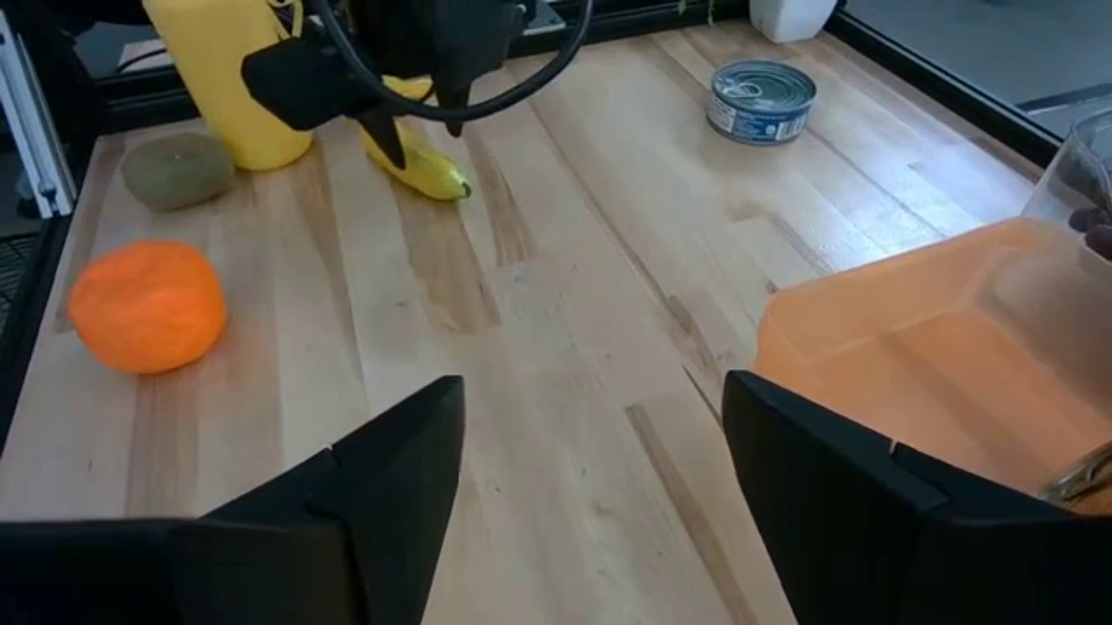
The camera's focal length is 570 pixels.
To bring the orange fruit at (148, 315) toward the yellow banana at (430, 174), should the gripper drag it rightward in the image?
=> yes
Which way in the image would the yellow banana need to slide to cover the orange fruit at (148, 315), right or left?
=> left
